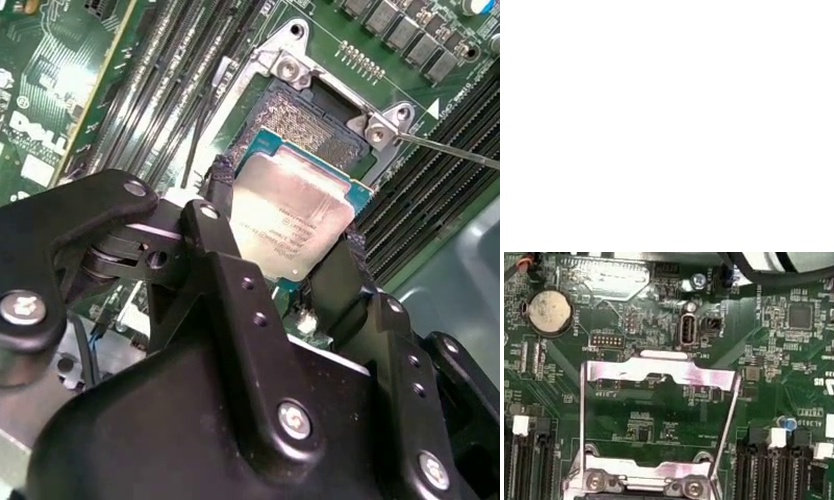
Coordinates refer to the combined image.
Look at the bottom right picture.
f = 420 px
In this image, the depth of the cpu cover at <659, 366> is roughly 0.156 meters.
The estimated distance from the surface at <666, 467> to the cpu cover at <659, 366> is 0.062 meters.
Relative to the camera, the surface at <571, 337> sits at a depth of 0.201 meters.
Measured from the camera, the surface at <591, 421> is 0.198 meters away.
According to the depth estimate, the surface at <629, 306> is 0.206 meters from the camera.
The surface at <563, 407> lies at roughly 0.197 meters from the camera.
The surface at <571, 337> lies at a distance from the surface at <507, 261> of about 0.050 meters.
